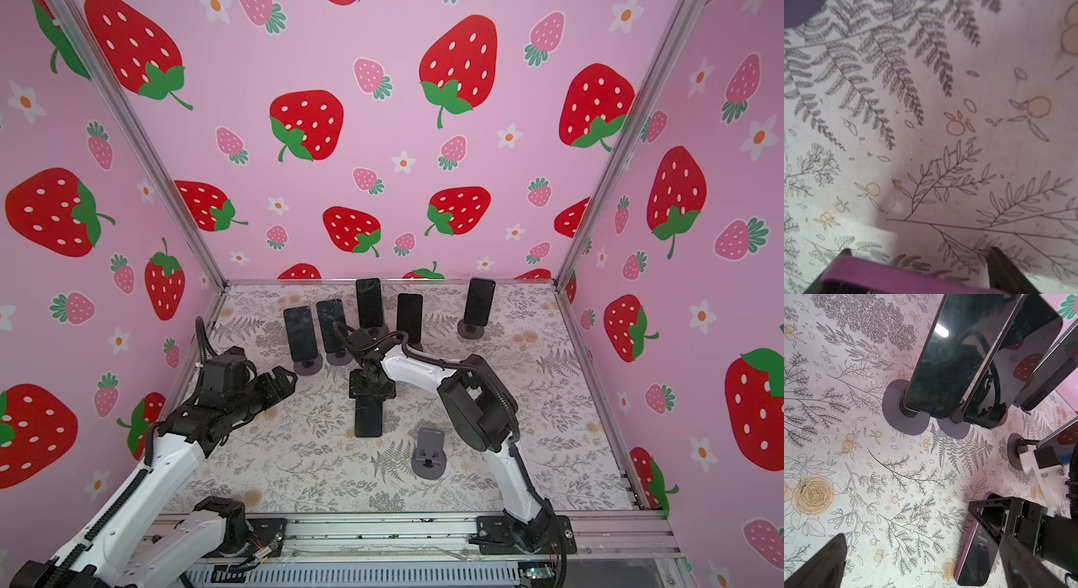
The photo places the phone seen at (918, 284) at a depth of 55 millimetres.
